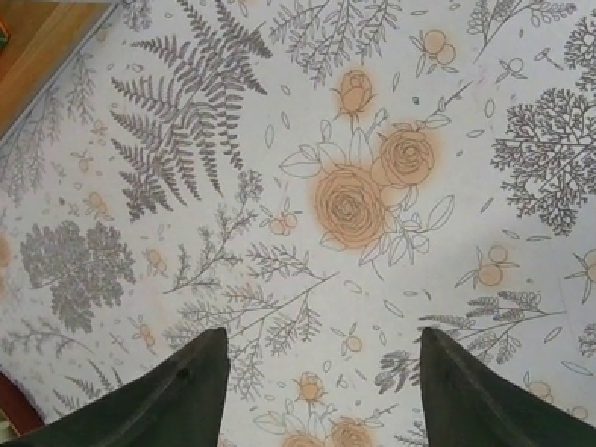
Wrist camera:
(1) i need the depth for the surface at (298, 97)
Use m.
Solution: 0.304 m
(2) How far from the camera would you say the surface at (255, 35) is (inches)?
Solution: 12.1 in
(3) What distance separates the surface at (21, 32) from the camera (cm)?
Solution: 38.6 cm
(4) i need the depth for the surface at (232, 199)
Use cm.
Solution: 34.5 cm
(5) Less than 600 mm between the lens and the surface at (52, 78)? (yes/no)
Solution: Yes
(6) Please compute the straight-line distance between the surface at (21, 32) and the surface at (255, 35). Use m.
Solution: 0.171 m
